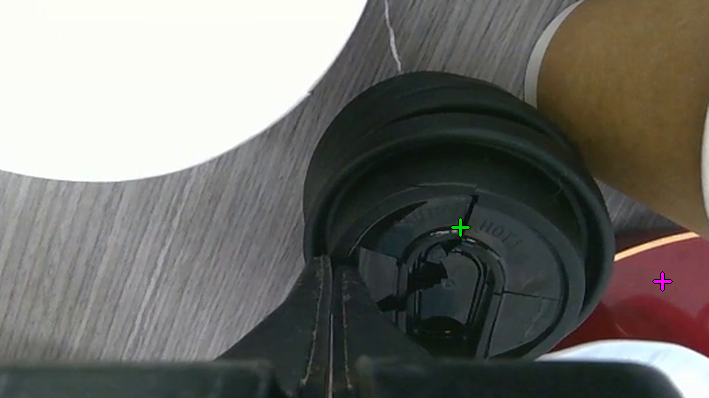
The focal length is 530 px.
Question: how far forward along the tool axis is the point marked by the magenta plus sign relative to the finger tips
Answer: ~44 mm

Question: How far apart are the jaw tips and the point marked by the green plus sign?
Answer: ~39 mm

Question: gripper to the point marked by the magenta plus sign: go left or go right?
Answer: Right

